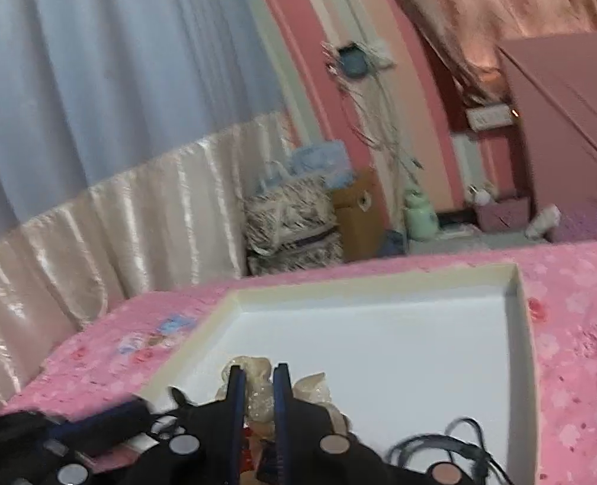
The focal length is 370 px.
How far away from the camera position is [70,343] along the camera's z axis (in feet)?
1.762

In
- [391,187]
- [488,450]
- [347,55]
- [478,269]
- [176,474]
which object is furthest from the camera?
[391,187]

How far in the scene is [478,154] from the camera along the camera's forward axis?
3.543 ft

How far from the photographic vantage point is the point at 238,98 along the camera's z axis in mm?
1047

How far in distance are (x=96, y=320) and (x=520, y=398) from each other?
0.715 metres

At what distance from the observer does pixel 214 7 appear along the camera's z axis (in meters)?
0.909

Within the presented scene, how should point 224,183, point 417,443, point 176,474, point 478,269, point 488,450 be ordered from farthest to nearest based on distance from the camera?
point 224,183
point 478,269
point 417,443
point 488,450
point 176,474

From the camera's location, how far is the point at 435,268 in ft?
1.102

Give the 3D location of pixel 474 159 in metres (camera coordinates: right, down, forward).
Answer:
(0.585, -0.283, 1.094)

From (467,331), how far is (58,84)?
2.478ft

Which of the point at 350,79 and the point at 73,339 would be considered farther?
the point at 350,79

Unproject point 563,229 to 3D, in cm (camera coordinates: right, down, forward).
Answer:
(72.2, -5.6, 80.0)

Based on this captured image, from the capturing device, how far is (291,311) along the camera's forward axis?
412 millimetres

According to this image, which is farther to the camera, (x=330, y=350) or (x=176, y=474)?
(x=330, y=350)

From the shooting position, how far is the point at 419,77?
1052 millimetres

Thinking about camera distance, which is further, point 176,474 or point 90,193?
point 90,193

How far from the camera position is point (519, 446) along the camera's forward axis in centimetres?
16.4

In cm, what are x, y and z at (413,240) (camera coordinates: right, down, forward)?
(39.6, -1.4, 122.1)

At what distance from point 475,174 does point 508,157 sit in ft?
0.443

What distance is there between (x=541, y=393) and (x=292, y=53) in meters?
1.255

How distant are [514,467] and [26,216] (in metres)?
0.722

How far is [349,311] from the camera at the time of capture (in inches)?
14.74

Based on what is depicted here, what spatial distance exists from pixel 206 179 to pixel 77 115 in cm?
33.0
